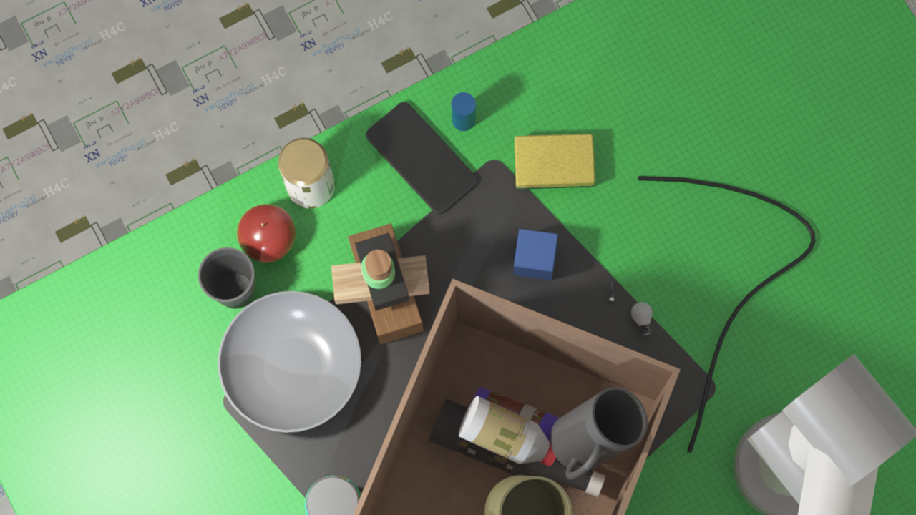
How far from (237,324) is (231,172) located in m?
0.911

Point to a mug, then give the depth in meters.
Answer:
(585, 438), 2.119 meters

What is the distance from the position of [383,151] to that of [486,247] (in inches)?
7.74

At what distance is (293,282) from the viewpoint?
239.9 cm

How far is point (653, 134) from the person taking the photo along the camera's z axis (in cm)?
244.5

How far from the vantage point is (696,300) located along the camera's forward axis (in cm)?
238.8

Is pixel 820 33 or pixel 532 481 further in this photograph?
pixel 820 33

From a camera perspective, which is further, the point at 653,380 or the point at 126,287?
the point at 126,287

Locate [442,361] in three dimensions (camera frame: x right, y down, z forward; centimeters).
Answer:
(-2.1, 14.0, 236.6)

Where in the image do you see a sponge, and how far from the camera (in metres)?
(554, 161), 2.409 metres

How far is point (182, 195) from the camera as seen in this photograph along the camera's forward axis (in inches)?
126.18

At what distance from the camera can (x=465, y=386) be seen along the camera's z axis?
92.82 inches

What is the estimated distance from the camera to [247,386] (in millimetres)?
2350

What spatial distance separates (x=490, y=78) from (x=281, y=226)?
370 mm

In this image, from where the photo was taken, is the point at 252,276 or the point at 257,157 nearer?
the point at 252,276

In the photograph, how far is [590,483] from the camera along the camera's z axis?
2.279 meters

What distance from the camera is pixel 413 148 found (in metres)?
2.432

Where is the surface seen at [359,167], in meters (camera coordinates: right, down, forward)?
(-0.136, -0.125, 2.437)

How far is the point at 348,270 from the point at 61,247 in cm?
104.5
